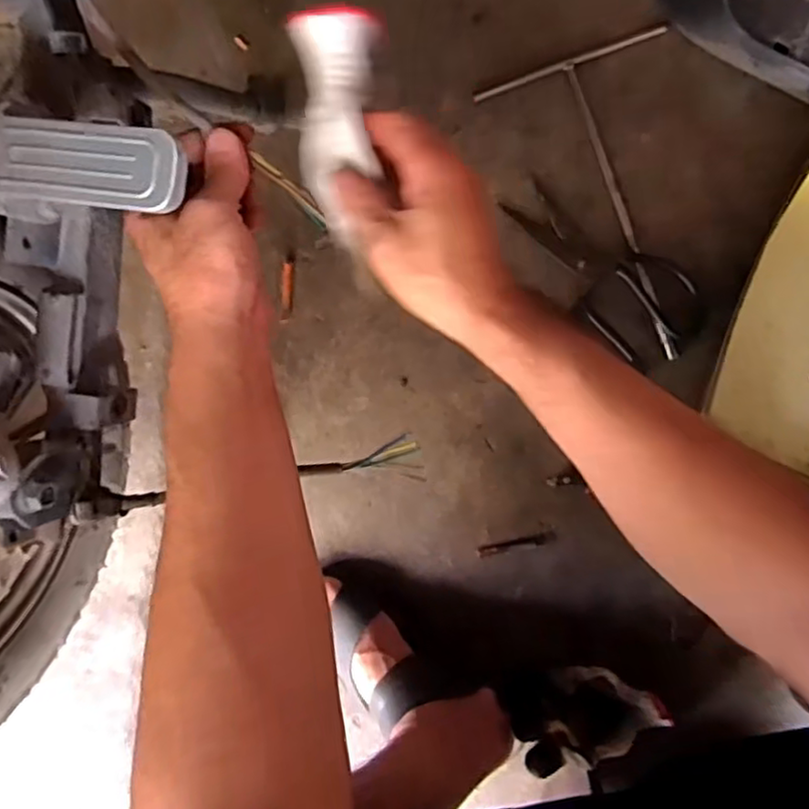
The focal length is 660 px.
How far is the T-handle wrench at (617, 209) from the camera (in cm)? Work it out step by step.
Edges: (663, 25), (670, 361)
Real size parallel to the image plane ≈ 32.1 cm
Apparent size = √((670 − 663)² + (361 − 25)²) = 336 px
Depth = focal length × real size ÷ apparent size = 660 × 32.1 ÷ 336 = 63.1 cm
